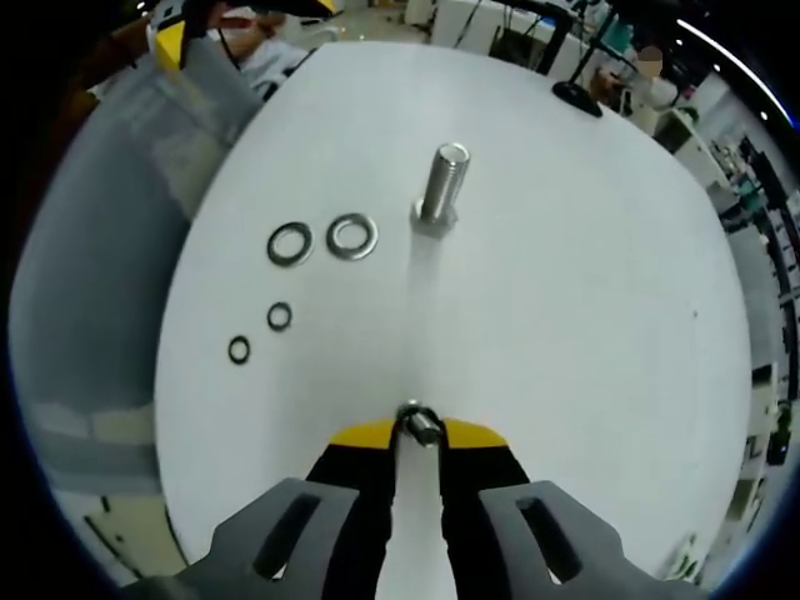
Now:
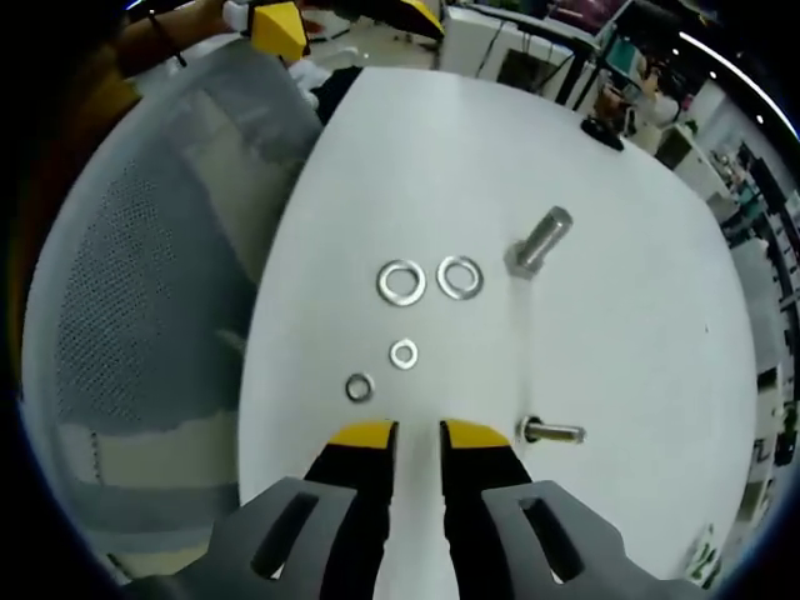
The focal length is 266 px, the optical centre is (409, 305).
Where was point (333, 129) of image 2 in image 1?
[276, 101]
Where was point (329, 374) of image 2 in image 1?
[218, 333]
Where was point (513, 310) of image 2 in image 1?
[411, 272]
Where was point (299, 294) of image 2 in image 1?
[206, 259]
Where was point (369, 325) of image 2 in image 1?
[255, 286]
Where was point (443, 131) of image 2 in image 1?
[380, 94]
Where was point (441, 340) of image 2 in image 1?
[321, 302]
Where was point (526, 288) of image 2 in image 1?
[434, 247]
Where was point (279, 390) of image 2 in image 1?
[182, 348]
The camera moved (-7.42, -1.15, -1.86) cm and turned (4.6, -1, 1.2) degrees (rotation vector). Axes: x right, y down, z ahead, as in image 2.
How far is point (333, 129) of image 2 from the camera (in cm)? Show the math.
Same point in image 1: (276, 101)
Lens distortion: too large to triangulate
Depth: about 25.8 cm
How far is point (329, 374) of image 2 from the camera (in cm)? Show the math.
Same point in image 1: (218, 333)
Lens distortion: too large to triangulate
Depth: about 16.4 cm
